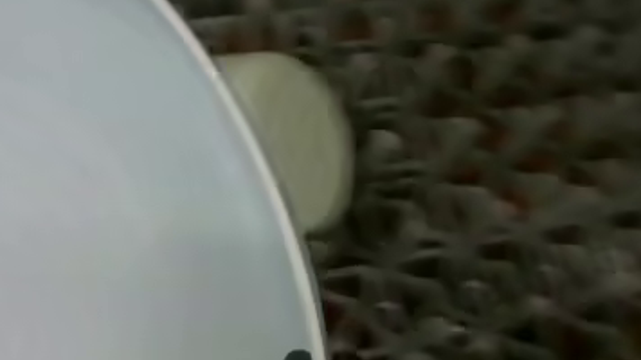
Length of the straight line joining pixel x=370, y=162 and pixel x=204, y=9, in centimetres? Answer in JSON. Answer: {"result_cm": 15.8}
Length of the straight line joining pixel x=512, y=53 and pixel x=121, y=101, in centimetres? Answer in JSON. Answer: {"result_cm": 35.5}
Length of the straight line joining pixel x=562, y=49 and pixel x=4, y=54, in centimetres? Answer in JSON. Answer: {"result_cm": 39.5}
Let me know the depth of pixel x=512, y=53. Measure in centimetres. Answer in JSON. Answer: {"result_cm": 42.1}
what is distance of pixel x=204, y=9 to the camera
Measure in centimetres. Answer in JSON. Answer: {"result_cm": 40.7}
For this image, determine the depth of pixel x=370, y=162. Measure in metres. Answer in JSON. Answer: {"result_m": 0.392}
